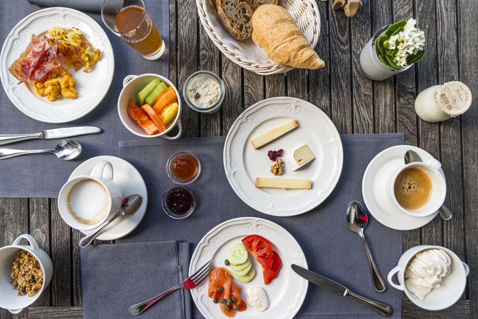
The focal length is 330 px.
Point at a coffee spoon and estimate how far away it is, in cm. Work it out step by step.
Pixel: (358, 228)
Edge pixels: (351, 202), (381, 291)
Span in pixels = √((381 − 351)² + (291 − 202)²) = 94 px
Real span ≈ 16.8 cm
Depth = focal length × real span / span in pixels = 330 × 16.8 / 94 = 59.0 cm
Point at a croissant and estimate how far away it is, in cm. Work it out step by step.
Pixel: (283, 38)
Edge pixels: (255, 11), (317, 68)
Span in pixels = √((317 − 255)² + (68 − 11)²) = 84 px
Real span ≈ 13.1 cm
Depth = focal length × real span / span in pixels = 330 × 13.1 / 84 = 51.5 cm
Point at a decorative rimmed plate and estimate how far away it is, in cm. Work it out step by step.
Pixel: (289, 142)
Edge pixels: (224, 164), (341, 146)
Span in pixels = √((341 − 224)² + (164 − 146)²) = 118 px
Real span ≈ 21.1 cm
Depth = focal length × real span / span in pixels = 330 × 21.1 / 118 = 59.0 cm
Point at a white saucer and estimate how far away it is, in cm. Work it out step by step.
Pixel: (126, 187)
Edge pixels: (109, 156), (127, 233)
Span in pixels = √((127 − 109)² + (233 − 156)²) = 79 px
Real span ≈ 14.1 cm
Depth = focal length × real span / span in pixels = 330 × 14.1 / 79 = 58.9 cm
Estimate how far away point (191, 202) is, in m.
0.591
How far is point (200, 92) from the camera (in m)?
0.580
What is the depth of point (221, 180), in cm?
60.4
